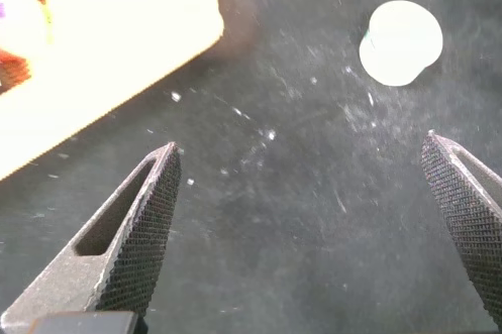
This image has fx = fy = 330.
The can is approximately 6.4 cm in width.
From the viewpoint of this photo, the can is 27.9 cm away.
